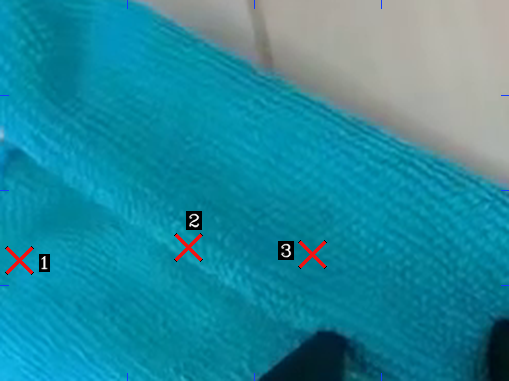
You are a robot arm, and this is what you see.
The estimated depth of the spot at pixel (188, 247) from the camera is 110 millimetres.
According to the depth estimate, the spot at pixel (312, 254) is 103 millimetres from the camera.
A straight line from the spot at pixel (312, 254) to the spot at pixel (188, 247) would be 21 millimetres long.
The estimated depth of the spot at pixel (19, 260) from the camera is 134 millimetres.
